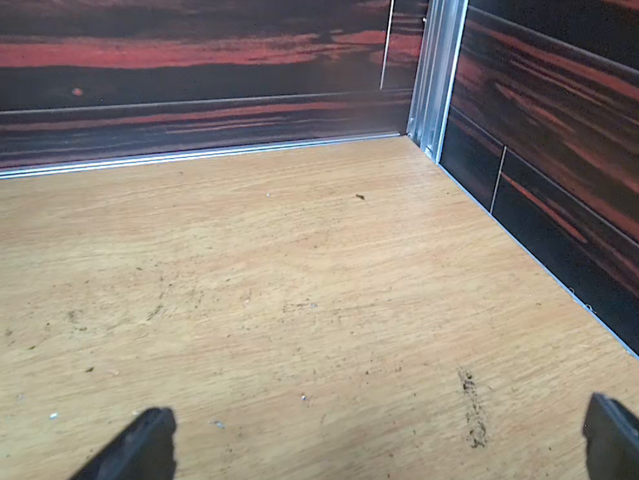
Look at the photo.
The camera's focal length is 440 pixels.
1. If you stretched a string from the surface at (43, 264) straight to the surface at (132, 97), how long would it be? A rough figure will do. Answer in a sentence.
Going straight from the surface at (43, 264) to the surface at (132, 97) covers 19 cm.
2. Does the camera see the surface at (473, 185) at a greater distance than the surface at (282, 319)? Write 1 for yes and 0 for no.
1
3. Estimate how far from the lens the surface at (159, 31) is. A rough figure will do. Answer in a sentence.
From the lens, the surface at (159, 31) is about 41 cm away.
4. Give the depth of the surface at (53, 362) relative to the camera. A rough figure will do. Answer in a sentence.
The surface at (53, 362) is at a depth of 27 cm.
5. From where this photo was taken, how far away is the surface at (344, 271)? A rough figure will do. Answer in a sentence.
The camera sees the surface at (344, 271) at a depth of 33 cm.
